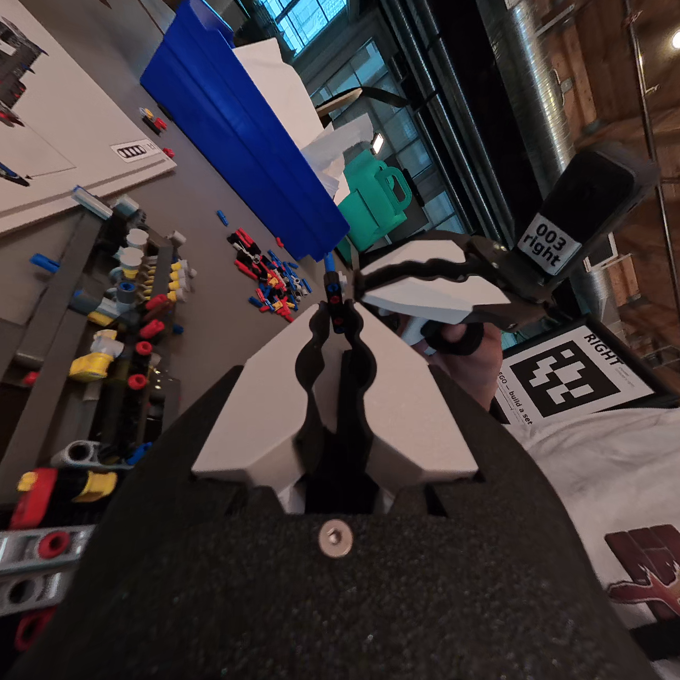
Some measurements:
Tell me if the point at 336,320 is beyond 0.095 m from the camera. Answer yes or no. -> Yes.
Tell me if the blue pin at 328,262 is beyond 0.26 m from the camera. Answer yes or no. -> No.
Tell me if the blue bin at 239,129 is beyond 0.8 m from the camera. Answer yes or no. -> No.
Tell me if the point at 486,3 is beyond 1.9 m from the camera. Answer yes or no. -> Yes.
